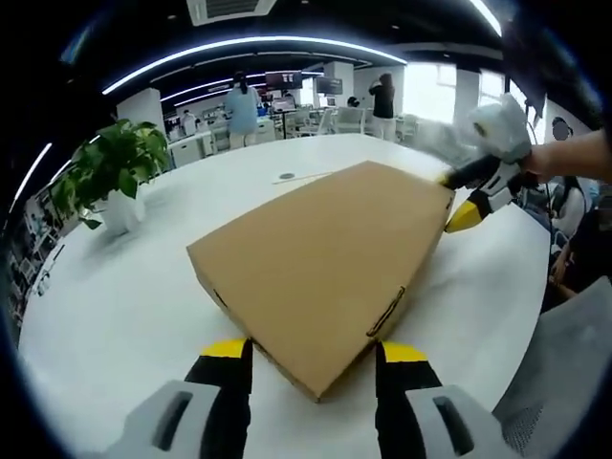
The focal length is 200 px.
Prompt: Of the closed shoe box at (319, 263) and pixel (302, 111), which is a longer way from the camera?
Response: Pixel (302, 111)

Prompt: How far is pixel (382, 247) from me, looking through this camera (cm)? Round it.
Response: 14 cm

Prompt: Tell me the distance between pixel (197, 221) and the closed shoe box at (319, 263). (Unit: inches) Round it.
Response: 14 in

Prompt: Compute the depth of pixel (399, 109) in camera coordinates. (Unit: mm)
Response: 3797 mm

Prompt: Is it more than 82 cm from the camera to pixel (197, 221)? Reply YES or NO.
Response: NO

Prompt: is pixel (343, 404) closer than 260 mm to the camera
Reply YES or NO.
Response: YES

